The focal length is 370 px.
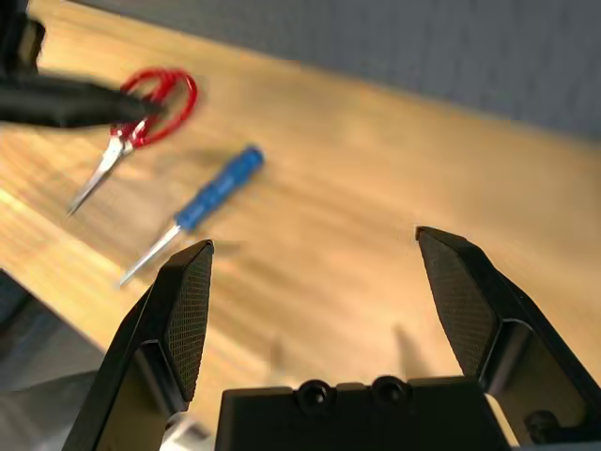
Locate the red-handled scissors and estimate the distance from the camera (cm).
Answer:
(138, 138), 35.2 cm

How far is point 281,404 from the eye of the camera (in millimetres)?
63

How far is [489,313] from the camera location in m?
0.081

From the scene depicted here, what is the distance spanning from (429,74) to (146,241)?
27.3 cm

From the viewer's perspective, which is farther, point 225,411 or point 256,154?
point 256,154

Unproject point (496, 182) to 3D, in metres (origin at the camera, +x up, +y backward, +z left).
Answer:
(0.032, -0.281, -0.154)

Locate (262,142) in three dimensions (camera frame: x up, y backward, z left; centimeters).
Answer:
(7.4, -33.2, 3.0)

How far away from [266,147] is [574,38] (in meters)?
0.229

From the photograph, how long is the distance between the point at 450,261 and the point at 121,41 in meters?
0.472

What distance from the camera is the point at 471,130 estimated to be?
0.301m

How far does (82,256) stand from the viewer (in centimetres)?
30.6

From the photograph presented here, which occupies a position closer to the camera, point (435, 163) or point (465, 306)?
point (465, 306)

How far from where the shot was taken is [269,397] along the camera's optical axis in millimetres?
64

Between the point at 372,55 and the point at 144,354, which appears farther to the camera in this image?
the point at 372,55

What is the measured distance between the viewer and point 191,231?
0.305 metres

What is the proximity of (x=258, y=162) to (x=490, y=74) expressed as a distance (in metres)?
0.194

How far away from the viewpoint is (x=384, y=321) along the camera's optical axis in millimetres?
255

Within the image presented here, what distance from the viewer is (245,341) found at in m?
0.262
